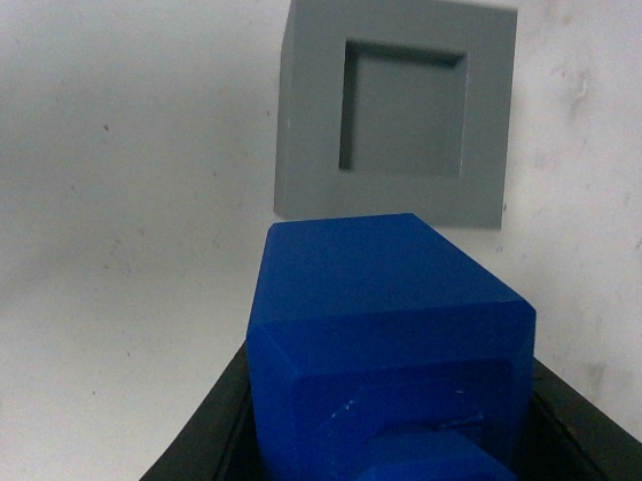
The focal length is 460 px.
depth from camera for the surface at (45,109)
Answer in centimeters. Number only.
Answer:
22.0
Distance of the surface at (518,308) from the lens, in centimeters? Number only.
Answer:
7.1
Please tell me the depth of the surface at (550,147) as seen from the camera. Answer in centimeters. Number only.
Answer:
27.3
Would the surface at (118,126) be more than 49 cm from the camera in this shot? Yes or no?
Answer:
No.
